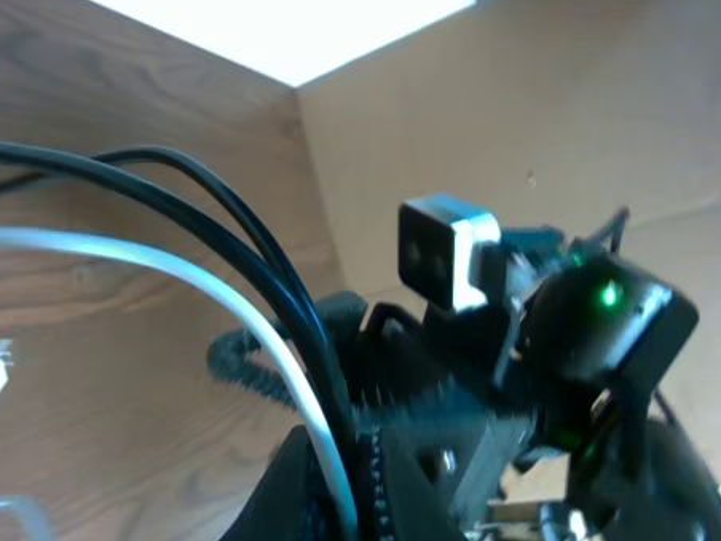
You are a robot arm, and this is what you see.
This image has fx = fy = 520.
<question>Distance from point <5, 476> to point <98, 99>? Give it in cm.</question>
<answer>37.7 centimeters</answer>
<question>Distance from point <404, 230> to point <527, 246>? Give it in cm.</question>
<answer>5.3 centimeters</answer>
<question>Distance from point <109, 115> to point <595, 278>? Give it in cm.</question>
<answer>52.5 centimeters</answer>
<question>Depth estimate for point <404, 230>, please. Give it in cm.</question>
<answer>22.9 centimeters</answer>
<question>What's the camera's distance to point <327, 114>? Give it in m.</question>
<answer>0.957 meters</answer>
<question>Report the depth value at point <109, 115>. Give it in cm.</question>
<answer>55.7 centimeters</answer>
